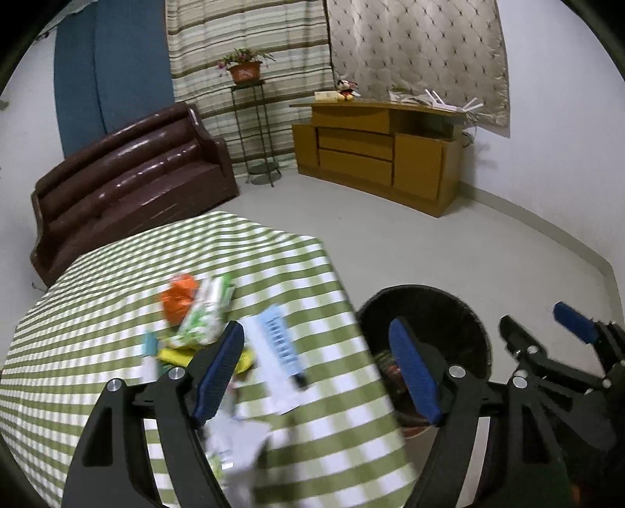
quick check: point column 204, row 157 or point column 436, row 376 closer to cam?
point column 436, row 376
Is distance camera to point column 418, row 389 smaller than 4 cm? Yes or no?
no
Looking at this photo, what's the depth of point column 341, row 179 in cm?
176 cm
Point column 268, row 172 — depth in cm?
196 cm
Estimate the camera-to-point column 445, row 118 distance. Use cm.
126 cm
